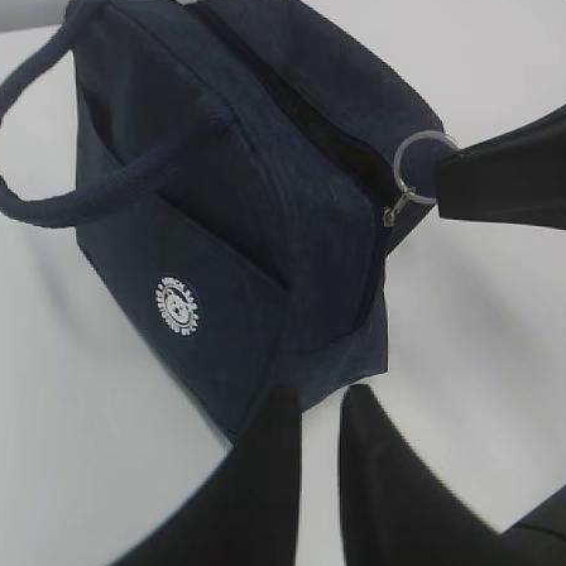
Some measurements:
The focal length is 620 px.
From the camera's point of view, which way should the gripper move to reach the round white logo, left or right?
Left.

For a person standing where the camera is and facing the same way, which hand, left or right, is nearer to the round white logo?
Left.

